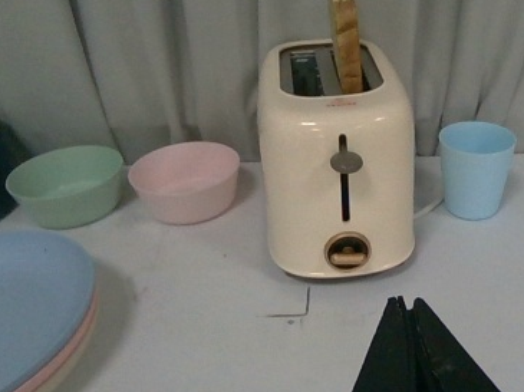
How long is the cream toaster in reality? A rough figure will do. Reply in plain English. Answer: 0.18 metres.
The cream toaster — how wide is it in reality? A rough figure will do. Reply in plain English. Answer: Just about 0.13 metres.
